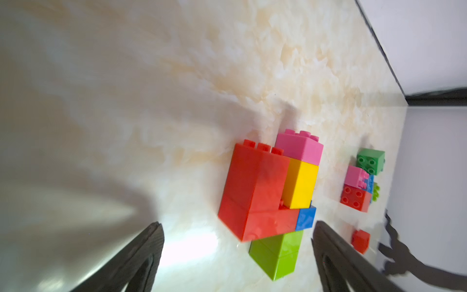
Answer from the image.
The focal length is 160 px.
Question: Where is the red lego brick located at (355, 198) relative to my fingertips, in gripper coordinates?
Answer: right 203 millimeters / down 119 millimeters / forward 142 millimeters

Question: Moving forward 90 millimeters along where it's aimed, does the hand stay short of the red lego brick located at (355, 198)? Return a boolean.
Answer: true

